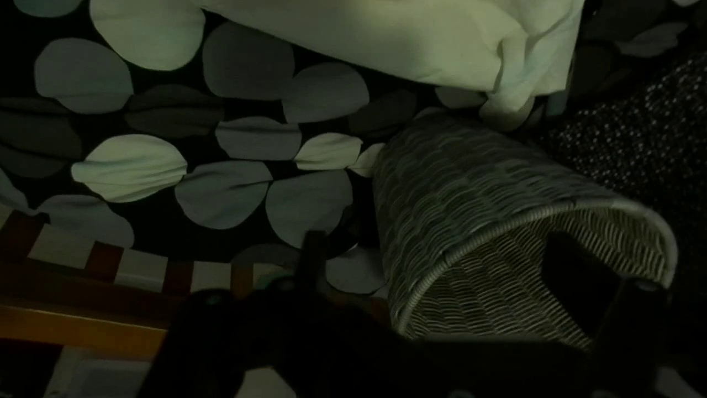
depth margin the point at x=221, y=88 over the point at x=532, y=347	340 mm
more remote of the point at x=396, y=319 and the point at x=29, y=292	The point at x=29, y=292
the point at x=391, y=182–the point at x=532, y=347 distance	385 mm
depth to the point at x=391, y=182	474 mm
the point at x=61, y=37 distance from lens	396 mm
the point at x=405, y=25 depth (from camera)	410 mm
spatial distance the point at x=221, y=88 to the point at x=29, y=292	328 mm
